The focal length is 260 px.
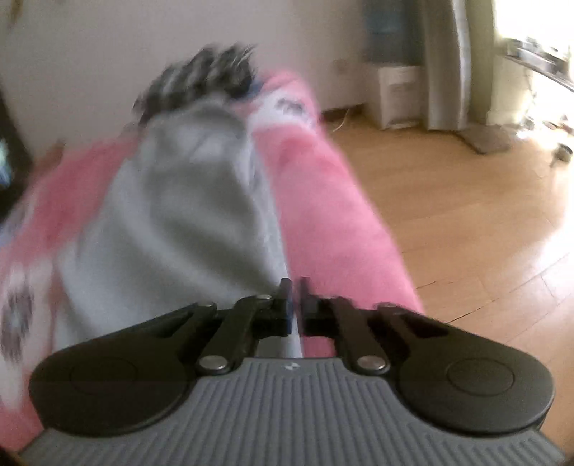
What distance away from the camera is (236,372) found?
54 millimetres

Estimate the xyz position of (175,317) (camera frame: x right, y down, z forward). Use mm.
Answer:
(-36, 29, 76)

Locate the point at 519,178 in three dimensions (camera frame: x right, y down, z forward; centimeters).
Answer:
(102.6, -20.9, 86.2)

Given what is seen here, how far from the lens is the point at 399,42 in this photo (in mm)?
1113

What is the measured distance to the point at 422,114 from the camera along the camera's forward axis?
1225mm

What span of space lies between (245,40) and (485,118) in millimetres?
1277

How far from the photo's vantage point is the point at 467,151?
1.05 m

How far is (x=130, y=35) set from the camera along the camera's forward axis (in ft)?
3.23

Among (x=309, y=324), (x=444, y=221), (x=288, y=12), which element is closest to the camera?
(x=309, y=324)

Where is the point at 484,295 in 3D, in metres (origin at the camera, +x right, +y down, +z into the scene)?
(0.554, 0.202, 0.601)

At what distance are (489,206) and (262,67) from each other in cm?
123.9

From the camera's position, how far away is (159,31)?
3.291ft

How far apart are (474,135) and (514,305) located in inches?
37.43

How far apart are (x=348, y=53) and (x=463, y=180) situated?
2.819 feet

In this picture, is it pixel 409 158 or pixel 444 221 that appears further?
pixel 409 158

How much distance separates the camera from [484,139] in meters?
1.07

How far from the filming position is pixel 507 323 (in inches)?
20.52

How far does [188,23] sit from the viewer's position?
100.7 centimetres

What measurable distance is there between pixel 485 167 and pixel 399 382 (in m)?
1.28

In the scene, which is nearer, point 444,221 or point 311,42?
point 444,221

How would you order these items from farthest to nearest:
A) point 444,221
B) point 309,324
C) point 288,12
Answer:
1. point 288,12
2. point 444,221
3. point 309,324

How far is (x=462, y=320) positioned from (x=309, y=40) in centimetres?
135.8

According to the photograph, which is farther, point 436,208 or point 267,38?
point 267,38
